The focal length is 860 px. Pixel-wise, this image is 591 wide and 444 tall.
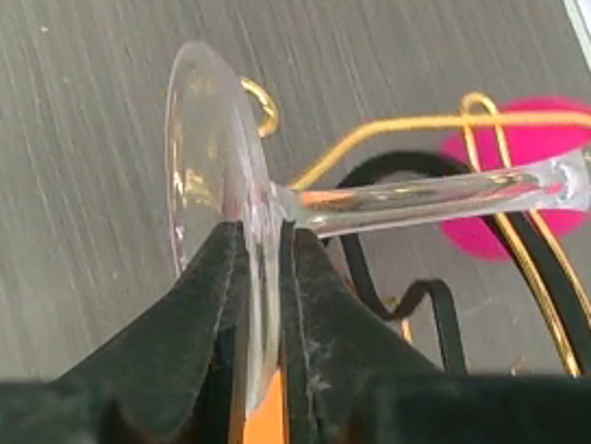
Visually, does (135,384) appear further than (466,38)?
No

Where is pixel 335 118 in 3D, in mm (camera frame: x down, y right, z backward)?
(-73, 28, -597)

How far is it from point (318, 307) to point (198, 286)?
0.017 metres

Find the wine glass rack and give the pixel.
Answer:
(439, 125)

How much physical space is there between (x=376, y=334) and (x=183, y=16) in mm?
507

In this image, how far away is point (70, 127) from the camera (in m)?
0.531

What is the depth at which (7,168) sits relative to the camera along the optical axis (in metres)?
0.512

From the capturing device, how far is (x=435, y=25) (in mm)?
643

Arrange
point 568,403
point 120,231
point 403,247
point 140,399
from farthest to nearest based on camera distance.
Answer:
point 403,247
point 120,231
point 140,399
point 568,403

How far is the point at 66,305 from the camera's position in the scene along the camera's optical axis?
0.510 metres

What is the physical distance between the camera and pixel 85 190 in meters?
0.527

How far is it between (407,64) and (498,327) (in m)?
0.199

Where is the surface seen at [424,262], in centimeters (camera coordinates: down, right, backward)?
(2.7, 8.9, -59.8)

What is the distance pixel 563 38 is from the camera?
68.4 cm

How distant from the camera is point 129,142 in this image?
0.542m

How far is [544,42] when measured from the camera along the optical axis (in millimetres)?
676

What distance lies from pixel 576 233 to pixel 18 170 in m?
0.405

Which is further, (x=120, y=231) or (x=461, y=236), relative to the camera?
(x=461, y=236)
